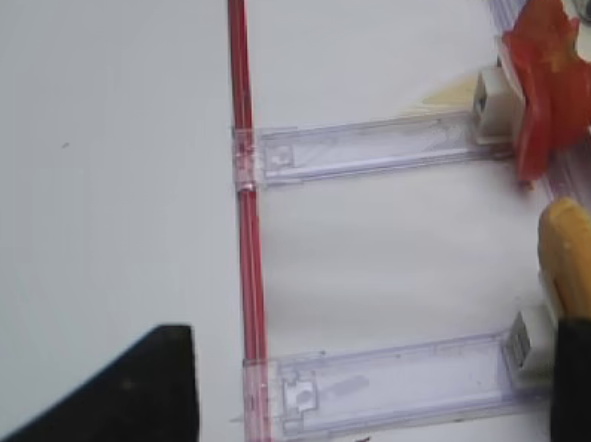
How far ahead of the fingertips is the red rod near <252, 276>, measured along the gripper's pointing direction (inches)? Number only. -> 8.1
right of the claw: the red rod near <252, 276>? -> No
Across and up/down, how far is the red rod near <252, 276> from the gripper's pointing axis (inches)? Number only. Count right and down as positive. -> [-2.2, 3.4]
